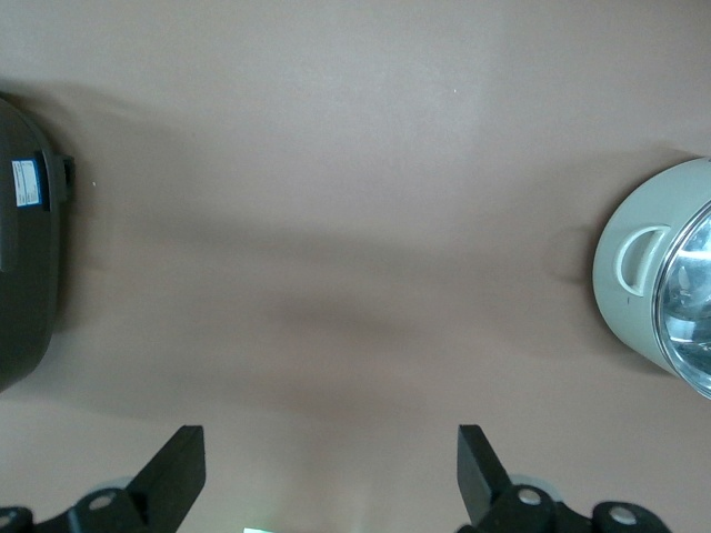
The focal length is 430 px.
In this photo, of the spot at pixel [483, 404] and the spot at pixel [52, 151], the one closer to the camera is the spot at pixel [52, 151].
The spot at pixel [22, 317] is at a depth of 17.9 inches.
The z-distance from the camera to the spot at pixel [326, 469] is 24.3 inches.
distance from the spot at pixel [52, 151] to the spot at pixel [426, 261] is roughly 17.4 inches
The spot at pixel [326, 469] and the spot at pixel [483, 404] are 9.5 inches apart.
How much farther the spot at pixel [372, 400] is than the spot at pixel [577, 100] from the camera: 3.9 inches.
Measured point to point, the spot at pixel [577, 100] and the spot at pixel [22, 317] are 25.8 inches apart.
